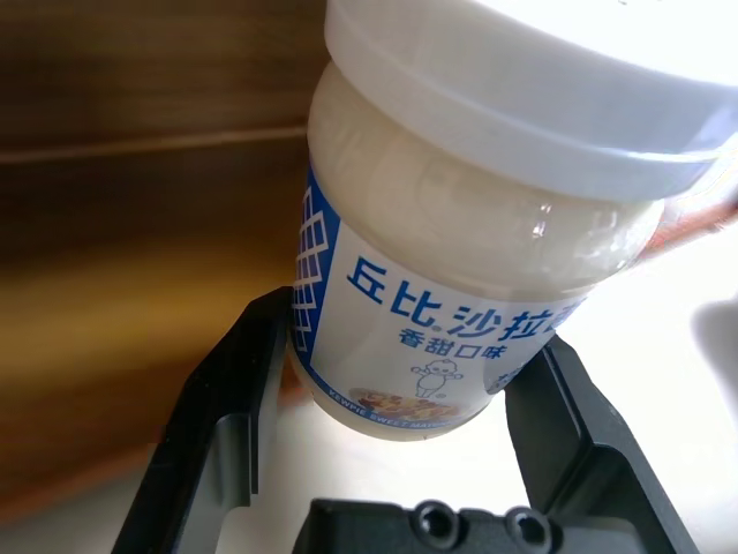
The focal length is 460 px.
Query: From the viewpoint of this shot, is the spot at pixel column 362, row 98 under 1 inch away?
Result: No.
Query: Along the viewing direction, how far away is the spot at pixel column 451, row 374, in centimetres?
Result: The distance between the lens and the spot at pixel column 451, row 374 is 7.5 centimetres.
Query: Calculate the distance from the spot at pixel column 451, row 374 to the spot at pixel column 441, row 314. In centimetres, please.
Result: The distance separating the spot at pixel column 451, row 374 and the spot at pixel column 441, row 314 is roughly 1.5 centimetres.
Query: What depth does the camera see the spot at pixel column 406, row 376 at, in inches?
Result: The camera sees the spot at pixel column 406, row 376 at a depth of 3.0 inches.
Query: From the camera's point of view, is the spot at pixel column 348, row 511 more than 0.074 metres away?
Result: No.
